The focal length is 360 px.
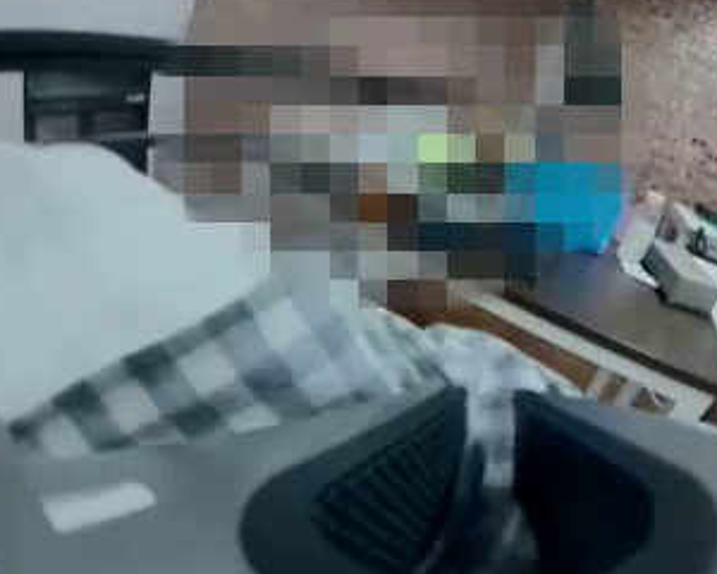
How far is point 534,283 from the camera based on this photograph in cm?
58.9

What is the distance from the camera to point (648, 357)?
17.22 inches

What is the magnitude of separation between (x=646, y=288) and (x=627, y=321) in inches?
7.72

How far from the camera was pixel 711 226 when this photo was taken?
4.224 ft

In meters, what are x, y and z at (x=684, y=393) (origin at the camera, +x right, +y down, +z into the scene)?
(0.495, 0.201, 0.420)

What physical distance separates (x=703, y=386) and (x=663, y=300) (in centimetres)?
25.0

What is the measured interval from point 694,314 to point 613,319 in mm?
253

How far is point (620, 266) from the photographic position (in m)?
0.69

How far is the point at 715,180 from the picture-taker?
1.53 m

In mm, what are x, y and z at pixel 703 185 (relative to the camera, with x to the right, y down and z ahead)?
(2264, -614, 1598)

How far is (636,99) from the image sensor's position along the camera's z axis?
5.631ft

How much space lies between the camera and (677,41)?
4.520 ft

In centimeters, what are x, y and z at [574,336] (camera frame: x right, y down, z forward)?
(33.7, 9.2, 51.1)

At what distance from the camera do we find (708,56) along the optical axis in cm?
127.1

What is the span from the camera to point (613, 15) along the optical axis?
160.1 cm
